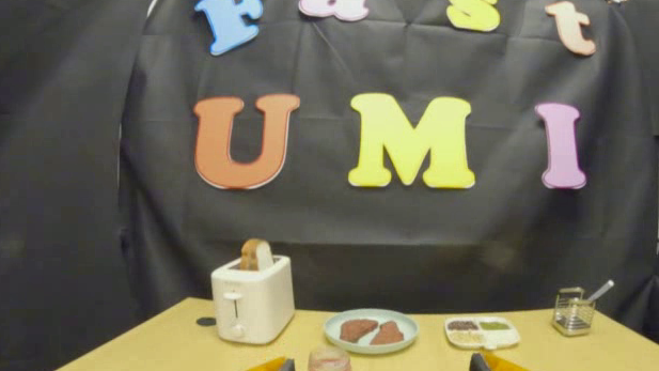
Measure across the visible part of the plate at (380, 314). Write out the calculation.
Physical span: about 19.6 cm
Edges: (324, 331), (418, 331)
Span in pixels = 418 - 324 = 94 px
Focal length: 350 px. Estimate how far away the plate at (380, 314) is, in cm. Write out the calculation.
Depth = focal length * physical span / span in pixels = 350 * 19.6 / 94 = 73.0 cm
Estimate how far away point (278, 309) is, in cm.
68.5
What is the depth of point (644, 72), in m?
0.96
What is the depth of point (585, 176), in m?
0.97
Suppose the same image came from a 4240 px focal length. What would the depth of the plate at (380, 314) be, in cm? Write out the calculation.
Depth = focal length * physical span / span in pixels = 4240 * 19.6 / 94 = 884.1 cm
